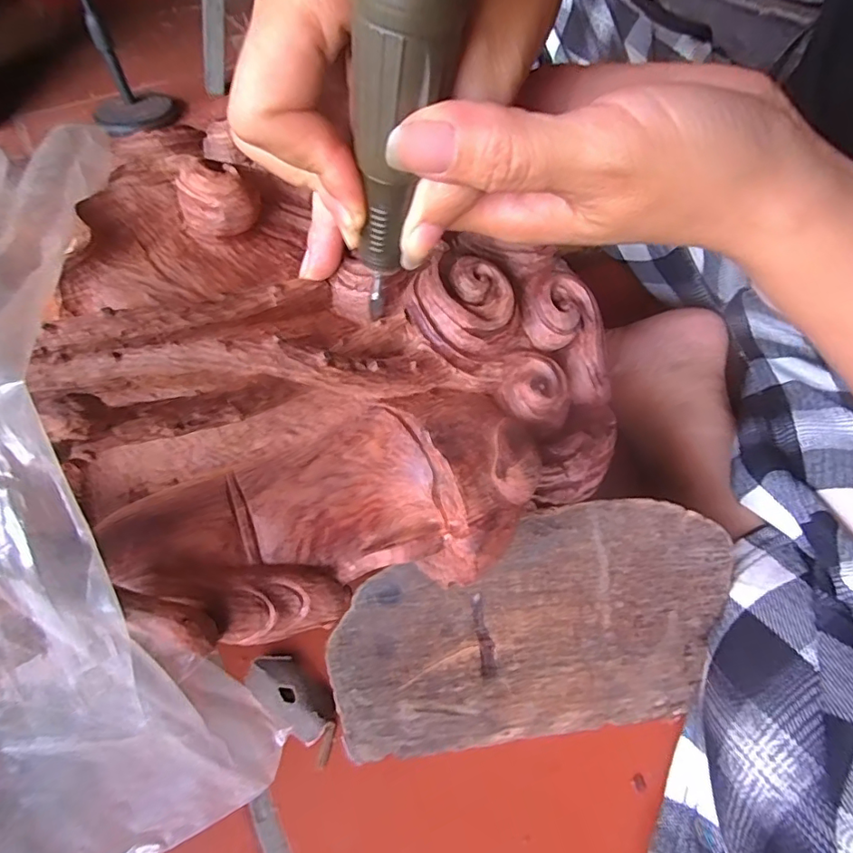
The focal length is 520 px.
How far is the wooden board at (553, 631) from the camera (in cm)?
25.9
